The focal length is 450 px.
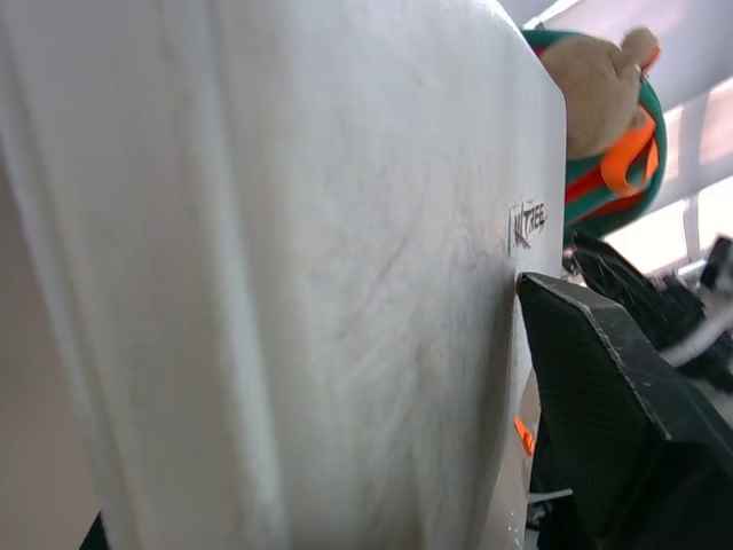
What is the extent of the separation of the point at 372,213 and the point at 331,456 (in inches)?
1.15

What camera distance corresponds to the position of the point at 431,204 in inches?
2.59

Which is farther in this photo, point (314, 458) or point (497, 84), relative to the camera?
point (497, 84)

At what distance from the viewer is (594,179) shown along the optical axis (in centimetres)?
34.9

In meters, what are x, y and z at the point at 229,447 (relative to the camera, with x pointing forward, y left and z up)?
(0.048, 0.015, -0.018)

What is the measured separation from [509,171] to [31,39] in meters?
0.086

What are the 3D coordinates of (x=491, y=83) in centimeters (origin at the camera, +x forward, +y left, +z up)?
(8.8, -2.5, 3.8)

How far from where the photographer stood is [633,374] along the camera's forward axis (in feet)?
0.200

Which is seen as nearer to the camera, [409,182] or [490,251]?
[409,182]

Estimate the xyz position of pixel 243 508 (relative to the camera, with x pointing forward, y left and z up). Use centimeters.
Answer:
(4.9, 1.3, -2.5)

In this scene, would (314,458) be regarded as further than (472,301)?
No

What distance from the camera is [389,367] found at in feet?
0.194

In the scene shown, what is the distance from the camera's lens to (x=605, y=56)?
310mm

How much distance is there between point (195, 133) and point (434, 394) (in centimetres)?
4.8

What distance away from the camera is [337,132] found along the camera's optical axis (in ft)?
0.161

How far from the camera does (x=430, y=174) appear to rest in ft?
0.214

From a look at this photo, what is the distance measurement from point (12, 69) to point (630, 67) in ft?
1.200

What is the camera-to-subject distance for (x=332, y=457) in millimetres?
52

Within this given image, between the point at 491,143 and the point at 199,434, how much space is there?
73 mm

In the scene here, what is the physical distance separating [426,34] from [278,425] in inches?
2.20

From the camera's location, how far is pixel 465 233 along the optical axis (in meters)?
0.077
